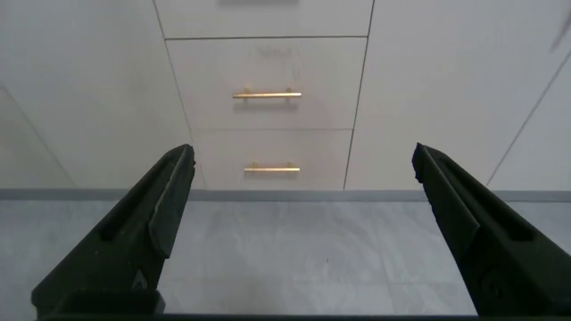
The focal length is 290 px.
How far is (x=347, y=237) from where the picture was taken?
875 millimetres

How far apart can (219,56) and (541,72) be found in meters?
0.709

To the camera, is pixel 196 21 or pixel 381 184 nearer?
pixel 196 21

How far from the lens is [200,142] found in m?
0.784

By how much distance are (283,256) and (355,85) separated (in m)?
0.507

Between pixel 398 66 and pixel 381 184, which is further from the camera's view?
pixel 381 184

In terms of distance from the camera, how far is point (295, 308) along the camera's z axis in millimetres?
735

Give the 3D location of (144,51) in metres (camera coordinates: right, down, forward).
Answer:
(-0.292, -0.228, 0.611)

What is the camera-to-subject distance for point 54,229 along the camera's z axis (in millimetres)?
950

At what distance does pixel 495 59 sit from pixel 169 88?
2.374 feet

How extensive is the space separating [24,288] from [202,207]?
0.516 m

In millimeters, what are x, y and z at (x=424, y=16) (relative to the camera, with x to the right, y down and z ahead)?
(273, -280, 567)

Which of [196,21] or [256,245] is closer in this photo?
[196,21]

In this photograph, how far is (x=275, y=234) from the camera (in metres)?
0.892

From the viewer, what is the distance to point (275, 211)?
37.46 inches

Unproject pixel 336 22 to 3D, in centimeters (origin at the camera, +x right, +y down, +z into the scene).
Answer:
(10.4, -27.1, 57.6)

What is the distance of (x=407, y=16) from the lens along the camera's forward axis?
569mm

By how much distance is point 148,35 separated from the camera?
0.587 meters

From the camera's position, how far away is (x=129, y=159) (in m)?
0.847

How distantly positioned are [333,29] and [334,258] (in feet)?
1.947

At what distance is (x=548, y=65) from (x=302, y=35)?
0.542m
